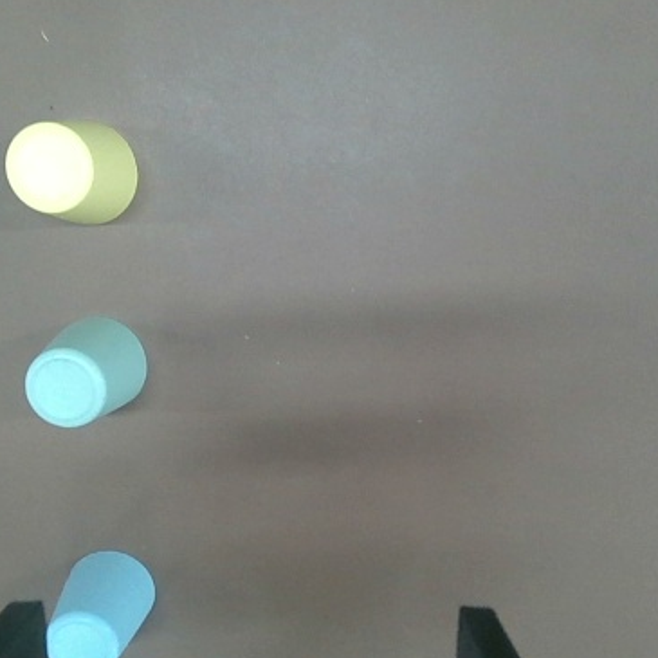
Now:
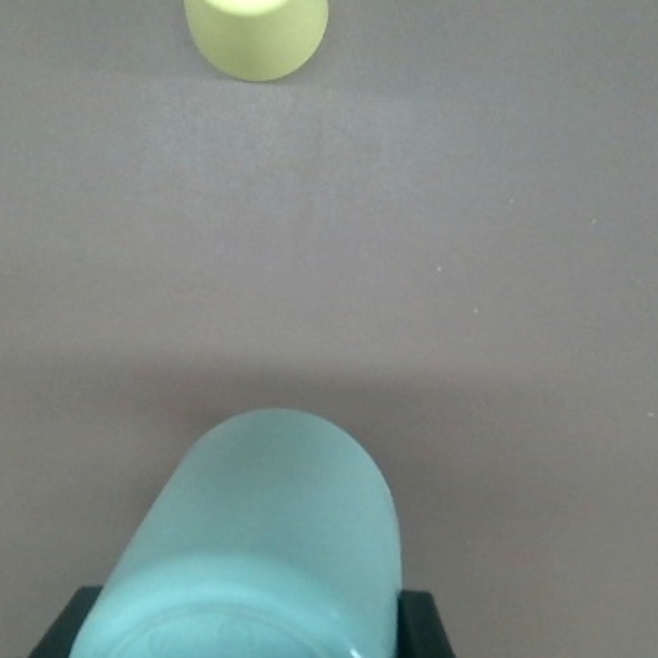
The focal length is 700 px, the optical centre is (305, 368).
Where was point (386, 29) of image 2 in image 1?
[180, 175]
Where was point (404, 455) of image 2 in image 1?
[244, 468]
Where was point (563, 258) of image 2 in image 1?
[334, 318]
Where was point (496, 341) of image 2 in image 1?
[296, 382]
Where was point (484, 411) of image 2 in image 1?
[296, 432]
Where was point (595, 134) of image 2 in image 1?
[343, 228]
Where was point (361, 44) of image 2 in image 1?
[164, 188]
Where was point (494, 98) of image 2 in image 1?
[265, 213]
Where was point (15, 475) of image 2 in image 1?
out of view
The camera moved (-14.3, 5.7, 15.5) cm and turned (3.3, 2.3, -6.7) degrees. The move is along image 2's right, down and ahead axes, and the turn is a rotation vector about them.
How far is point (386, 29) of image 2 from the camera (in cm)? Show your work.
Match in image 1: (180, 175)
Lens distortion: small
Without the rotation = (180, 175) rotated by (-3.3, -2.3, 6.7) degrees = (174, 202)
Shift in x = 174 - 386 = -212 px
Pixels from centre = 174 - 305 = -131 px
Depth = (focal length * move right - pixels from centre * move ahead) / shift = (700 * (-14.3) - (-131) * 15.5) / (-212) = (-10010 - (-2030.5)) / (-212) = -7979.5 / (-212) = 37.6 cm
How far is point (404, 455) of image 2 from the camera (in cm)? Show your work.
Match in image 1: (244, 468)
Lens distortion: small
Without the rotation = (244, 468) rotated by (-3.3, -2.3, 6.7) degrees = (201, 500)
Shift in x = 201 - 404 = -203 px
Pixels from centre = 201 - 305 = -104 px
Depth = (focal length * move right - pixels from centre * move ahead) / shift = (700 * (-14.3) - (-104) * 15.5) / (-203) = (-10010 - (-1612)) / (-203) = -8398 / (-203) = 41.4 cm
